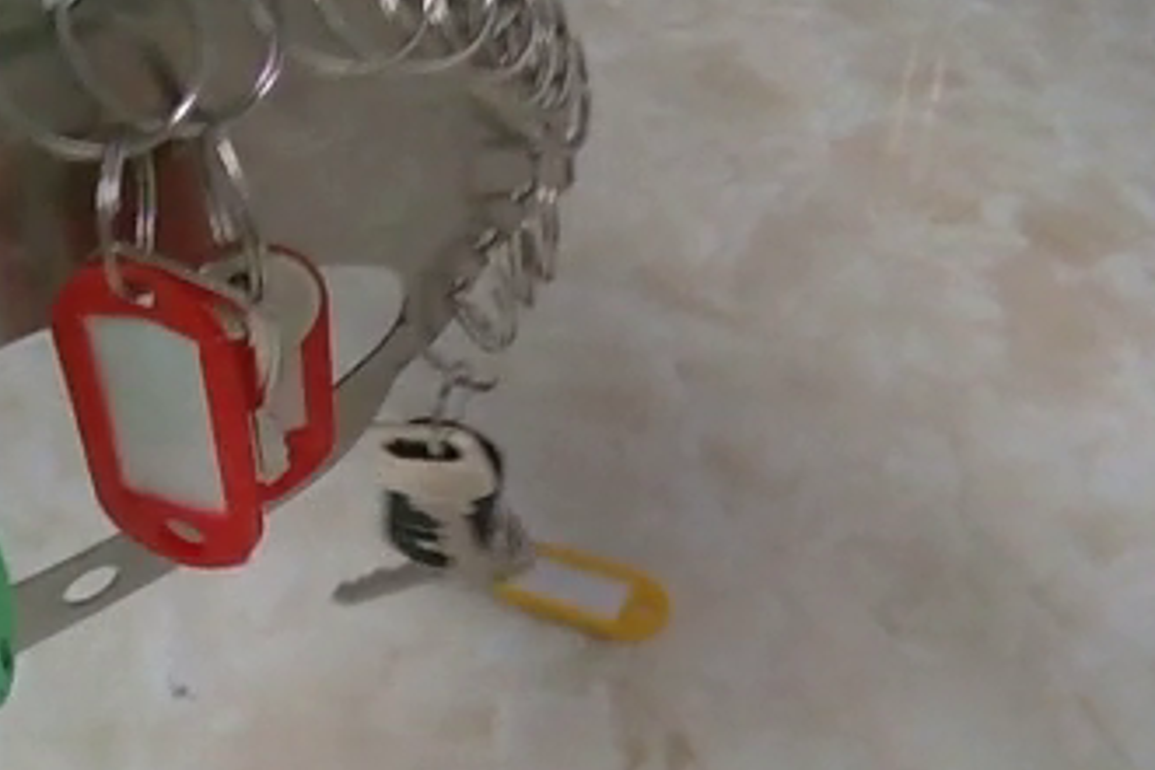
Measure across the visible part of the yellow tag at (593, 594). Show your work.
Physical size ≈ 3.9 cm
Opposite edges: (526, 572), (666, 619)
Size in the image = √((666 - 526)² + (619 - 572)²) = 148 px
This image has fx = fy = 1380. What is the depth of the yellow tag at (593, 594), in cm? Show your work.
Distance = focal length · physical size / size in the image = 1380 · 3.9 / 148 = 36.4 cm
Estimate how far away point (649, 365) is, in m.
0.425
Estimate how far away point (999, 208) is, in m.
0.501
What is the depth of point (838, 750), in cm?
33.4
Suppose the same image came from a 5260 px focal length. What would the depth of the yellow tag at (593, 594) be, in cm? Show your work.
Distance = focal length · physical size / size in the image = 5260 · 3.9 / 148 = 138.6 cm
